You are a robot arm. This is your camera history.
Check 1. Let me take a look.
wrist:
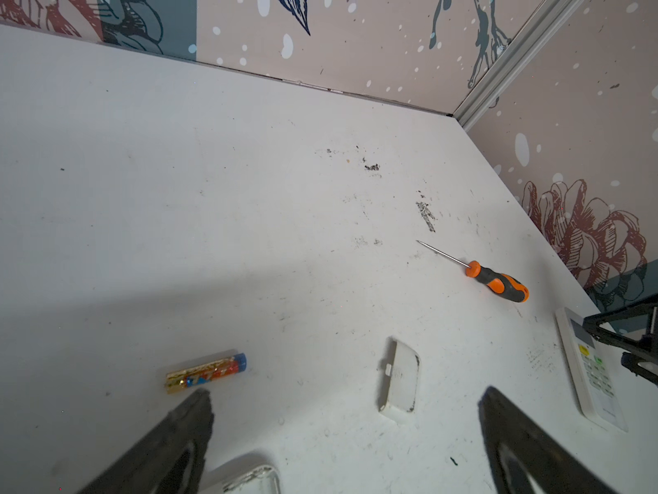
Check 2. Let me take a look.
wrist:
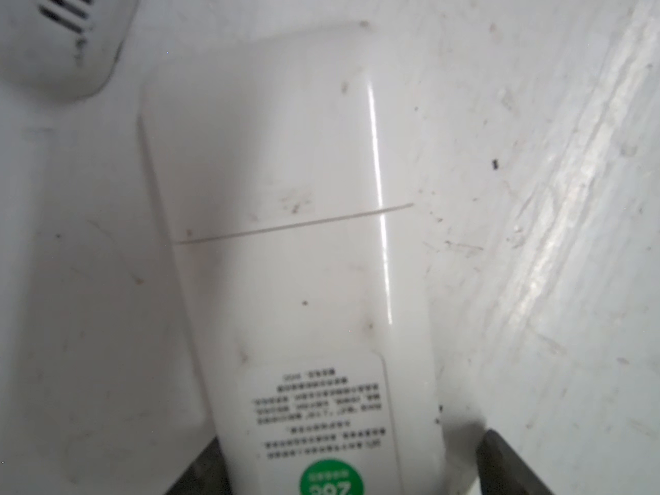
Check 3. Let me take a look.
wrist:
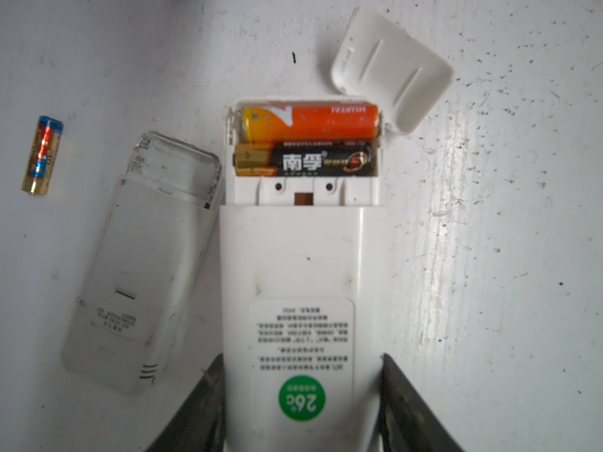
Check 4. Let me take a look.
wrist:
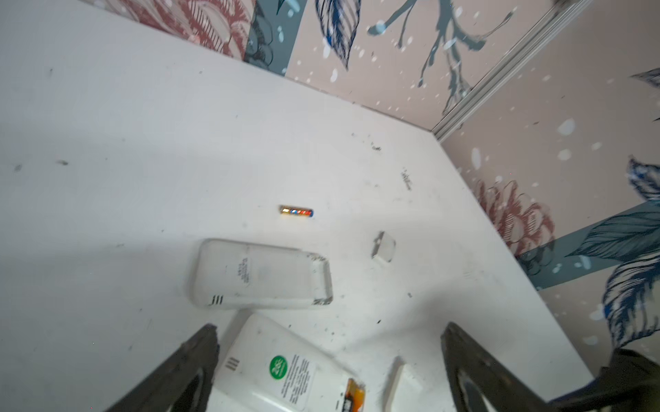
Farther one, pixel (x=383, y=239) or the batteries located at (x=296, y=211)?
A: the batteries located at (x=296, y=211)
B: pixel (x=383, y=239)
B
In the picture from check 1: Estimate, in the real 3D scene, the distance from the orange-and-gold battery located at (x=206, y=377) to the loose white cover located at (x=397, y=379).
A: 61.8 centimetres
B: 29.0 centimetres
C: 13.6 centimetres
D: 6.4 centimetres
C
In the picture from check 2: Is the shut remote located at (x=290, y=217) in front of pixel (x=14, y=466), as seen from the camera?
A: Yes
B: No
A
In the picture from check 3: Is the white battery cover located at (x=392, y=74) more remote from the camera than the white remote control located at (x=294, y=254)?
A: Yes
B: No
A
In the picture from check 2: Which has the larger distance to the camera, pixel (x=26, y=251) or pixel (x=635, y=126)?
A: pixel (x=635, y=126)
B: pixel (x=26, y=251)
B
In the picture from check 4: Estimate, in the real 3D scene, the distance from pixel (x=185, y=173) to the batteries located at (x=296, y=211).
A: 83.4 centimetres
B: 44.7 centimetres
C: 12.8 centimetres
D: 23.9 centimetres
C
